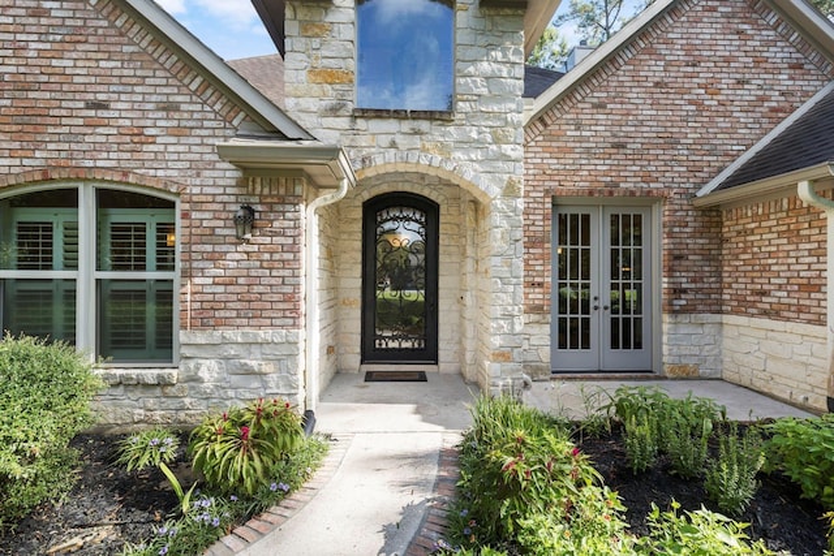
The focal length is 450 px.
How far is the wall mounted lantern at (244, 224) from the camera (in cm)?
422.3
